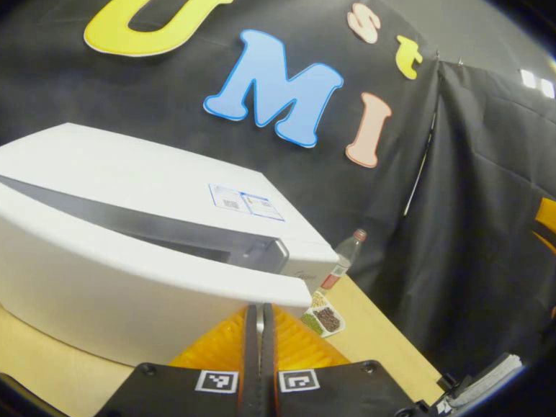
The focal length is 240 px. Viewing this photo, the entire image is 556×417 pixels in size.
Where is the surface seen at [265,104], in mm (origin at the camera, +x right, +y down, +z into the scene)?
(-28, -315, 554)

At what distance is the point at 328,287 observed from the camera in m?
0.565

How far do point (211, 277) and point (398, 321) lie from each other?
113.5 centimetres

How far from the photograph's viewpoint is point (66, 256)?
0.284ft

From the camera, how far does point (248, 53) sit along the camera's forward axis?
461 millimetres

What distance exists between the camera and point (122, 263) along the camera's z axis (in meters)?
0.100

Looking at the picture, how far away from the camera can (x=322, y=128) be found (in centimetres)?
65.8

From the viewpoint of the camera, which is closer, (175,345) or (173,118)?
(175,345)

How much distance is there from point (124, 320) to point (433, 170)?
1120 millimetres

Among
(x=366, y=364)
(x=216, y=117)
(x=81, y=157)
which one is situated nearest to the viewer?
(x=366, y=364)

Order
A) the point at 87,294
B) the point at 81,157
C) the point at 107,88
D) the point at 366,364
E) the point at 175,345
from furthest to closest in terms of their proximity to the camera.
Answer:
the point at 107,88
the point at 81,157
the point at 175,345
the point at 87,294
the point at 366,364

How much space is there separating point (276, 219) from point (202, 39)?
51.8cm

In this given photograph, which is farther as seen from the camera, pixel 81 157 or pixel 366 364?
pixel 81 157

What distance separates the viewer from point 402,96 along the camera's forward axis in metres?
0.749

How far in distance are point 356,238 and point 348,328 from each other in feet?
0.862

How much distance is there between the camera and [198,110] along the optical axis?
48.0cm

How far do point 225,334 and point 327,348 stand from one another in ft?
0.174

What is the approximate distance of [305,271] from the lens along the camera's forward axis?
0.231 meters

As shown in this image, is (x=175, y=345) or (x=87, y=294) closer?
(x=87, y=294)

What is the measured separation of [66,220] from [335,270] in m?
0.545

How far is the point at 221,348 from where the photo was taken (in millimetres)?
88

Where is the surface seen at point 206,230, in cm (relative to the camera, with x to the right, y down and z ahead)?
(-6.2, 2.2, 19.2)

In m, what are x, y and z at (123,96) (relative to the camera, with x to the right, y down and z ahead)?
(-0.336, -0.285, 0.367)
